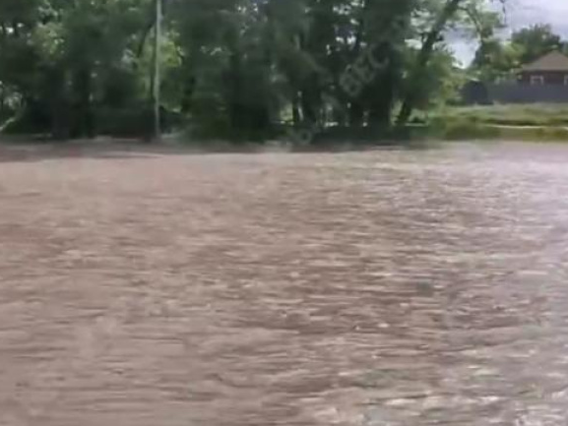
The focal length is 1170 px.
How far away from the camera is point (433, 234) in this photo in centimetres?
1088

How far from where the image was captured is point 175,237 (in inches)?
407

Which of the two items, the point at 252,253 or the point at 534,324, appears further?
the point at 252,253

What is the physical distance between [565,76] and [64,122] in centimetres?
5216

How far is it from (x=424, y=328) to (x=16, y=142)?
90.1ft

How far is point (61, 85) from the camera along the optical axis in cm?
3341

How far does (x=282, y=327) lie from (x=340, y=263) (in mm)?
2616

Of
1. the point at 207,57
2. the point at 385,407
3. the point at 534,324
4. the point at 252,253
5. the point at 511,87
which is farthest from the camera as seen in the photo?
the point at 511,87

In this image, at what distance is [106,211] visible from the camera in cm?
1266

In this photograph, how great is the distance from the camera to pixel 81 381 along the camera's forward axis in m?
5.00

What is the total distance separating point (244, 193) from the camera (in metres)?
15.3

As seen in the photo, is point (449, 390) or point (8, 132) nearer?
point (449, 390)

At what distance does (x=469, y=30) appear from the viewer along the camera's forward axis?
34.0 meters

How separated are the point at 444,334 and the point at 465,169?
15199 mm

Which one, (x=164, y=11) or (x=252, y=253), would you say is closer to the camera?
(x=252, y=253)

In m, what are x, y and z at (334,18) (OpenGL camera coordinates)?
(1.39, 5.48, -33.32)

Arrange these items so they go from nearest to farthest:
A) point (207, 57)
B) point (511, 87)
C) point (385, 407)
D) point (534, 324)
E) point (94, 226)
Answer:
point (385, 407) < point (534, 324) < point (94, 226) < point (207, 57) < point (511, 87)

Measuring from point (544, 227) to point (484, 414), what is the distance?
706 cm

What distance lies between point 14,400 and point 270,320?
2165 mm

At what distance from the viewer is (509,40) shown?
3437cm

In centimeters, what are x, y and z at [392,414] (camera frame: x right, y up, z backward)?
(42, -79, -460)

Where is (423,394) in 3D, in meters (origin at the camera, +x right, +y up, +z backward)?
(0.58, -0.76, -4.96)

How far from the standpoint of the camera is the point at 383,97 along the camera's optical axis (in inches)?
1334
